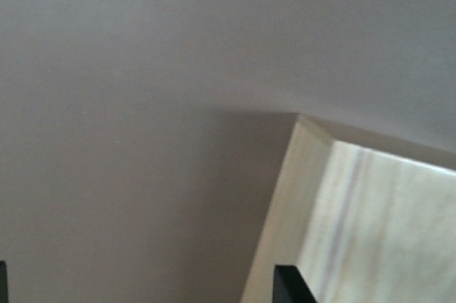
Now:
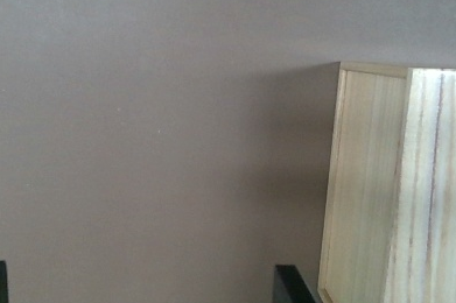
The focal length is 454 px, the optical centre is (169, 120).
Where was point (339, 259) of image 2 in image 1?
[255, 297]
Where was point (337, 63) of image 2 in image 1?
[296, 114]
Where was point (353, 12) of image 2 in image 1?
[321, 70]
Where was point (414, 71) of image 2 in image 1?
[338, 143]
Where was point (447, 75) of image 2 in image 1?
[366, 153]
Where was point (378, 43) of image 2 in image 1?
[338, 104]
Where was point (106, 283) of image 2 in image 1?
[42, 270]
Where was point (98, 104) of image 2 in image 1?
[67, 104]
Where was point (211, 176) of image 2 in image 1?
[158, 193]
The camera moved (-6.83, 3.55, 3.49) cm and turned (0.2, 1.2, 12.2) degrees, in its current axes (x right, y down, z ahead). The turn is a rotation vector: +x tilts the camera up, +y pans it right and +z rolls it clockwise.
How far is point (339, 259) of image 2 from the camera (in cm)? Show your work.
Match in image 1: (255, 297)
Lens distortion: small
Without the rotation = (255, 297) rotated by (-0.2, -1.2, -12.2) degrees = (281, 277)
Shift in x = 281 − 339 = -58 px
Pixels from centre = 281 − 169 = 112 px
Depth = (focal length × move right − pixels from centre × move ahead) ÷ shift = (454 × (-6.83) − 112 × 3.49) ÷ (-58) = (-3100.82 − 390.88) ÷ (-58) = -3491.7 ÷ (-58) = 60.2 cm
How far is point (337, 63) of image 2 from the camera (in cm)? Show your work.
Match in image 1: (296, 114)
Lens distortion: small
Without the rotation = (296, 114) rotated by (-0.2, -1.2, -12.2) degrees = (282, 90)
Shift in x = 282 − 337 = -55 px
Pixels from centre = 282 − 169 = 113 px
Depth = (focal length × move right − pixels from centre × move ahead) ÷ shift = (454 × (-6.83) − 113 × 3.49) ÷ (-55) = (-3100.82 − 394.37) ÷ (-55) = -3495.19 ÷ (-55) = 63.5 cm
